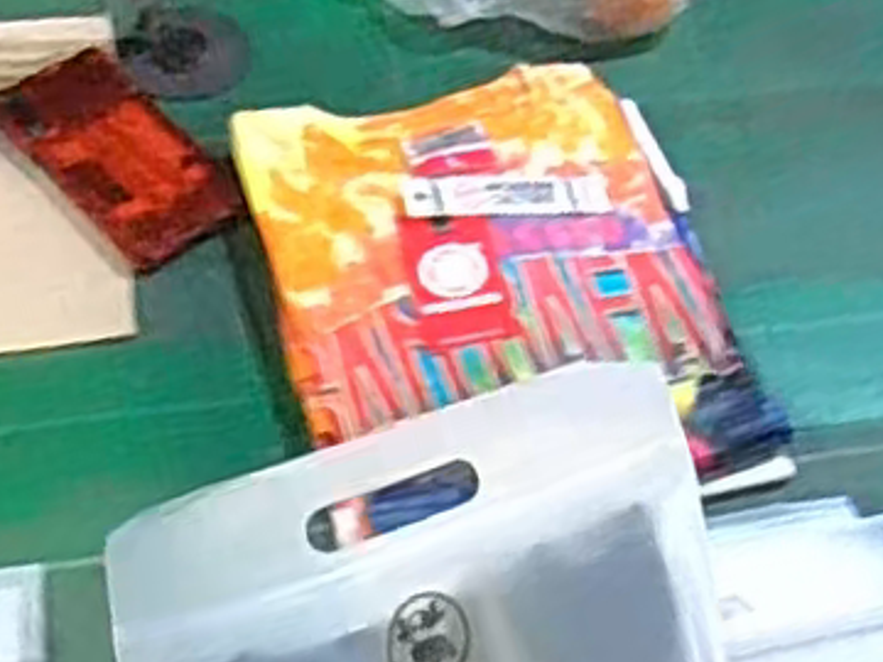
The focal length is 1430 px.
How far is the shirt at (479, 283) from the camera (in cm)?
77.1
